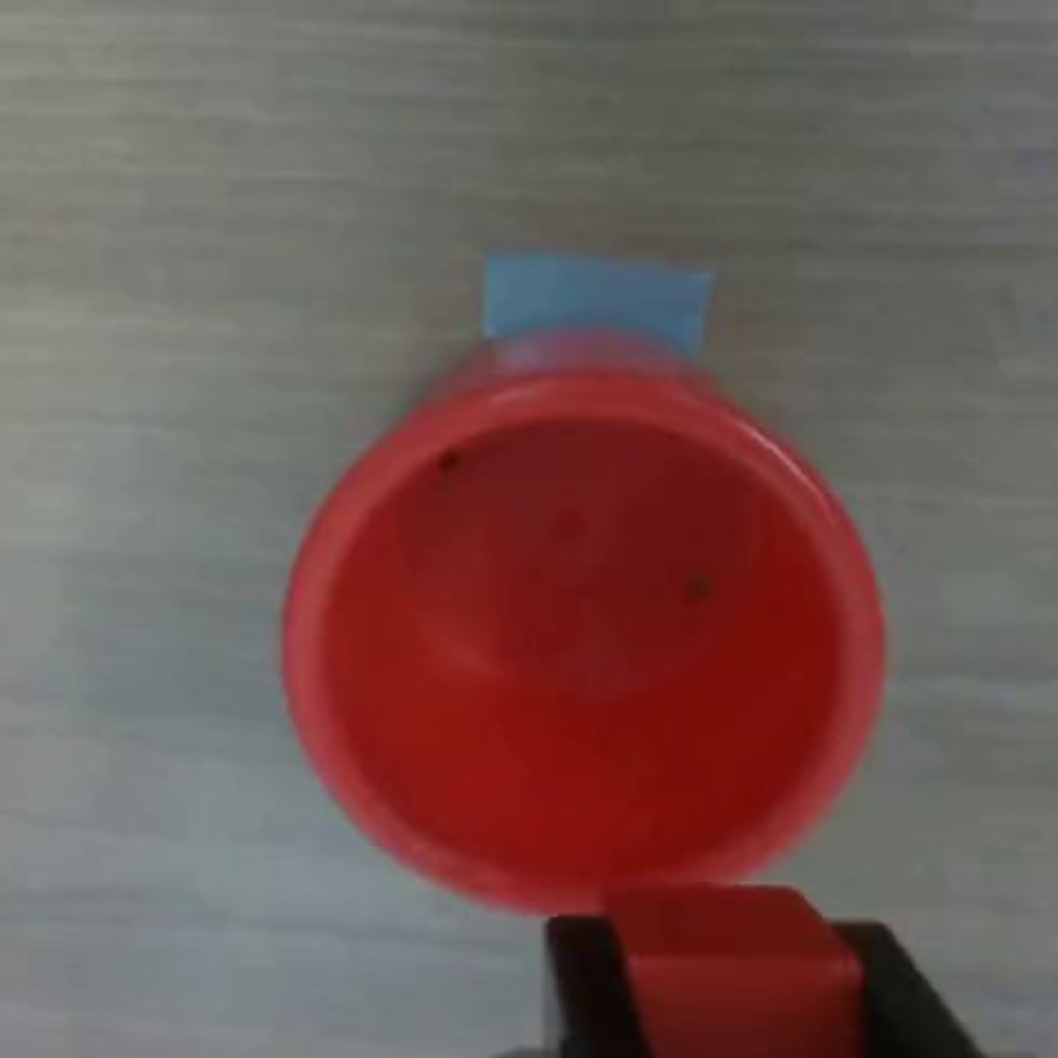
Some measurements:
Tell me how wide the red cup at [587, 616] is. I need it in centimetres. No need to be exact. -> 9
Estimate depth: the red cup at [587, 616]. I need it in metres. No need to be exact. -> 0.28
